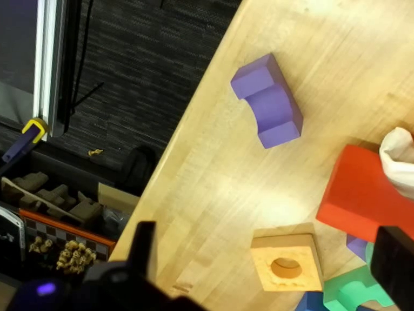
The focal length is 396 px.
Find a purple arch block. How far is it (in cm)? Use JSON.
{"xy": [271, 102], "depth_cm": 38.0}
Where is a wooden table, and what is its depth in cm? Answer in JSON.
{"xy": [215, 190], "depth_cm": 48.9}
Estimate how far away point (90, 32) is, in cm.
147.2
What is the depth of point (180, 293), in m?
0.630
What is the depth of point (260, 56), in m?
0.379
